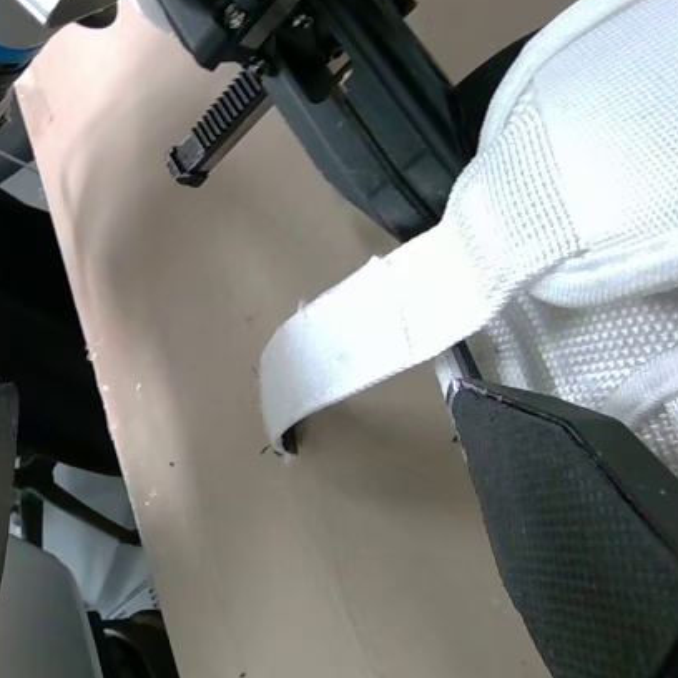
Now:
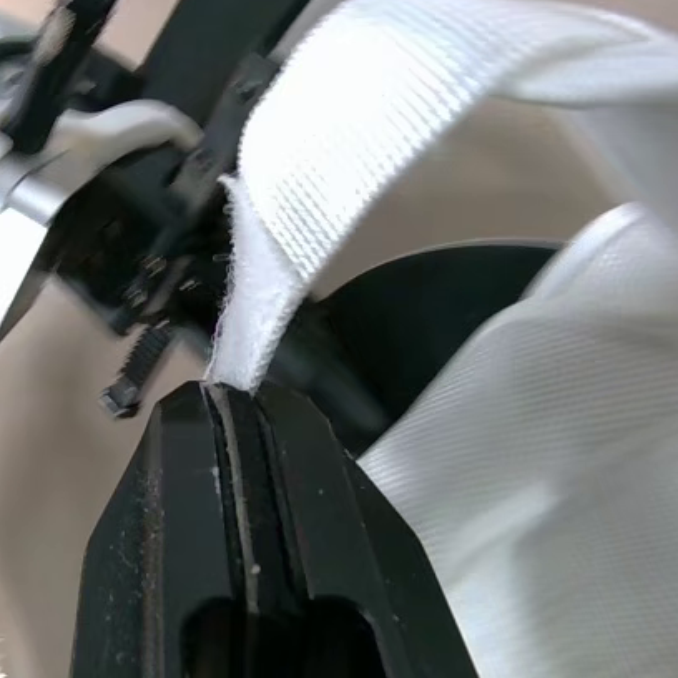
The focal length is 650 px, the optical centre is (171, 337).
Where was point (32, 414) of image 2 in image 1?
[143, 198]
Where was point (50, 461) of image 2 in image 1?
[160, 243]
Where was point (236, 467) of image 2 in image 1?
on the gripper
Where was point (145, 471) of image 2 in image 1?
on the gripper
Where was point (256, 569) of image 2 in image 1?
on the gripper
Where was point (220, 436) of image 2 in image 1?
on the gripper
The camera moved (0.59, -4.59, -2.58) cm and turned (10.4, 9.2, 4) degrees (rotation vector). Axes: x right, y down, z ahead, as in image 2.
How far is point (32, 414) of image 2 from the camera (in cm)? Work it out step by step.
In image 1: (143, 198)
Lens distortion: small
Corrected for the turn = (143, 198) rotated by (-10.4, -9.2, -4) degrees = (33, 323)
Disparity in y = 323 − 414 = -91 px
Pixels from centre = 323 − 337 = -14 px
Depth = (focal length × move down − pixels from centre × move ahead) ÷ disparity = (650 × (-4.59) − (-14) × (-2.58)) ÷ (-91) = (-2983.5 − 36.12) ÷ (-91) = -3019.62 ÷ (-91) = 33.2 cm
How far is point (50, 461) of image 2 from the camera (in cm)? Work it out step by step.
In image 1: (160, 243)
Lens distortion: small
Corrected for the turn = (160, 243) rotated by (-10.4, -9.2, -4) degrees = (52, 366)
Disparity in y = 366 − 461 = -95 px
Pixels from centre = 366 − 337 = 29 px
Depth = (focal length × move down − pixels from centre × move ahead) ÷ disparity = (650 × (-4.59) − 29 × (-2.58)) ÷ (-95) = (-2983.5 − (-74.82)) ÷ (-95) = -2908.68 ÷ (-95) = 30.6 cm
